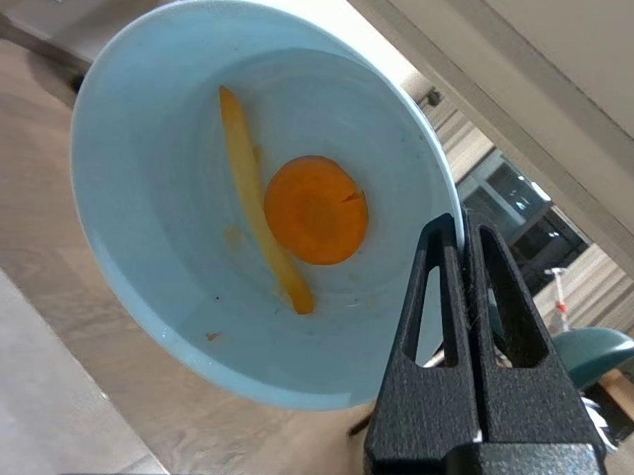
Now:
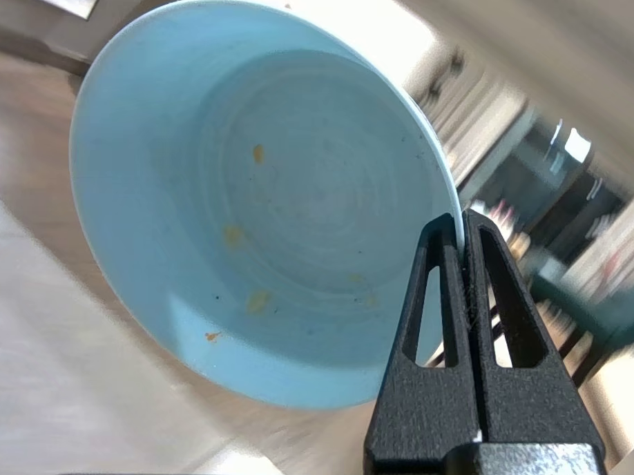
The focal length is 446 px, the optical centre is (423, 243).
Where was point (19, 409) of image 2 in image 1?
out of view
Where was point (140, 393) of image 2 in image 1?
[58, 394]
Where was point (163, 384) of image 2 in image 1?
[86, 386]
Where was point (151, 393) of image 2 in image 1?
[71, 396]
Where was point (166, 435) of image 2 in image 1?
[80, 443]
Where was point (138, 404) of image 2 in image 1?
[54, 407]
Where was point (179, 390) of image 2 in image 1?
[103, 394]
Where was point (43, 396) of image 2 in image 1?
out of view
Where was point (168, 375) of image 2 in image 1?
[94, 377]
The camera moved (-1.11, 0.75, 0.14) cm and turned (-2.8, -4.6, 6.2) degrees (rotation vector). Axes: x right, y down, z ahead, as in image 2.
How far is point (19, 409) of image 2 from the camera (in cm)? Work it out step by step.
Match in image 1: out of view, so can't triangulate
Depth: about 68.2 cm
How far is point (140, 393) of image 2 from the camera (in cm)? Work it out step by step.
Match in image 1: (58, 394)
Lens distortion: small
Corrected for the turn = (58, 394) rotated by (2.8, 4.6, -6.2) degrees = (135, 396)
Disparity in x = 135 - 140 = -5 px, too small to triangulate
Depth: about 85.5 cm
